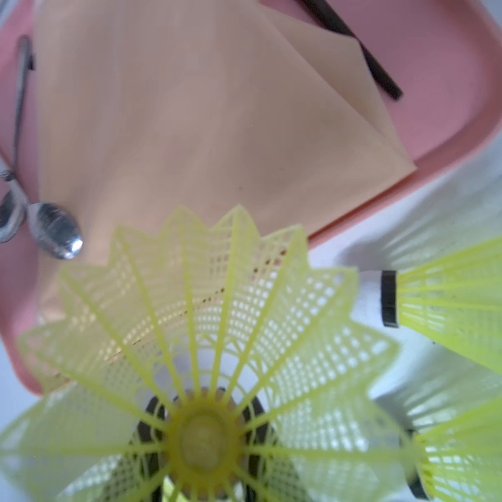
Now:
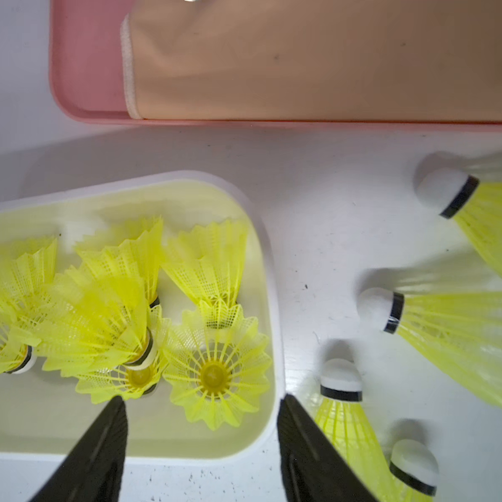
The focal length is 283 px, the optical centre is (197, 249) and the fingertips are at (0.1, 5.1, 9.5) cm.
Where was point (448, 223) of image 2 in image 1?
[401, 329]
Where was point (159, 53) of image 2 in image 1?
[66, 316]
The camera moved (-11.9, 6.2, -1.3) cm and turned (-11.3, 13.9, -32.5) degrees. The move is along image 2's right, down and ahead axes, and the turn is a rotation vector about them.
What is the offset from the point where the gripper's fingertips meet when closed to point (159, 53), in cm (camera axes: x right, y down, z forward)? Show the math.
Same point in image 1: (66, 316)
Lens distortion: small
Without the rotation = (66, 316) rotated by (11.3, -13.9, 32.5) degrees = (-29, 153)
Disparity in x = -29 − 159 = -188 px
Pixels from centre = -29 − 197 = -226 px
Depth = (focal length × move right − pixels from centre × move ahead) ÷ disparity = (283 × (-11.9) − (-226) × (-1.3)) ÷ (-188) = (-3367.7 − 293.8) ÷ (-188) = -3661.5 ÷ (-188) = 19.5 cm
Right of the camera ≈ -2.6 cm
Down from the camera ≈ -12.6 cm
Offset = (right, down, depth) − fingertips = (-2.6, -12.6, 19.5) − (0.1, 5.1, 9.5) = (-2.7, -17.7, 10.0) cm
Between the fingers? no
